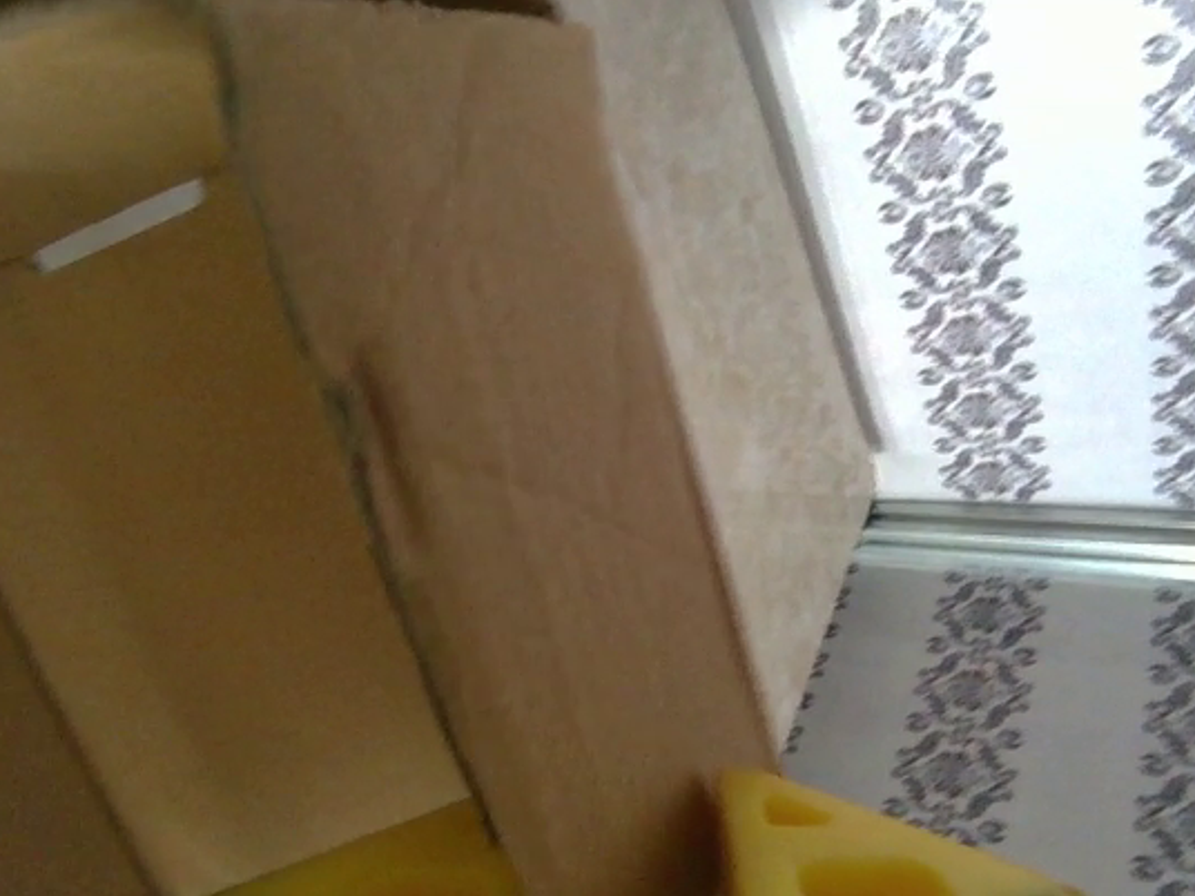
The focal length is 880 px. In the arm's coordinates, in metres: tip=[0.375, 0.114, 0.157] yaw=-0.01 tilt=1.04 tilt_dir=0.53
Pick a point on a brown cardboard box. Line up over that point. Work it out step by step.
Brown cardboard box: at (429, 266)
Spot straight below the gripper: (43, 664)
Gap right in the picture ~ -0.034 m (measured in the arm's xy plane; from this camera angle, the point appears right of the landing spot)
Gap up in the picture ~ 0.051 m
Picture right, in the arm's axes = (cos(yaw), sin(yaw)) = (cos(-0.01), sin(-0.01)) = (1.000, -0.010)
Picture up, in the arm's axes = (-sin(yaw), cos(yaw)) = (0.010, 1.000)
Move = gap right * picture right + gap up * picture up = -0.034 * (1.000, -0.010) + 0.051 * (0.010, 1.000) = (-0.033, 0.051) m
Goal = tip + move = (0.375, 0.114) + (-0.033, 0.051) = (0.342, 0.165) m
Length of the move = sqrt((-0.033)**2 + 0.051**2) = 0.061 m
Already lined up (within 0.02 m)? 0.061 >= 0.02, so no
